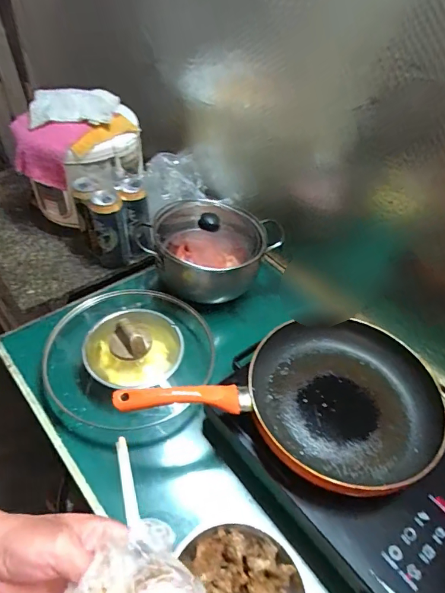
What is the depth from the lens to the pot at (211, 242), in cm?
83.5
